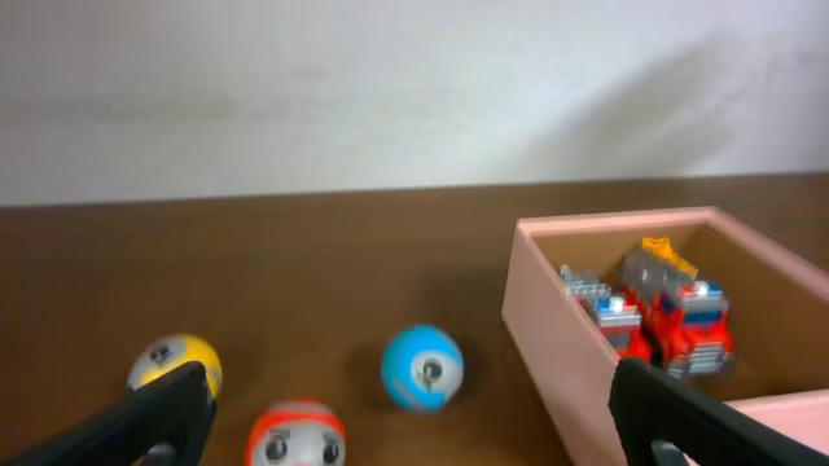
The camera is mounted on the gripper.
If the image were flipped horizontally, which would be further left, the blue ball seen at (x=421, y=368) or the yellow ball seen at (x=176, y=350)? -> the blue ball
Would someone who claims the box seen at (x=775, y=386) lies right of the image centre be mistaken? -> no
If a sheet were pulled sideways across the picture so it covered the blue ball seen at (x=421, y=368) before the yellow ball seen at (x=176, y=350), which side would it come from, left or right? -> right
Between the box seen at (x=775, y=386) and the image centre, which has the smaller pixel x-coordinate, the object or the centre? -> the centre
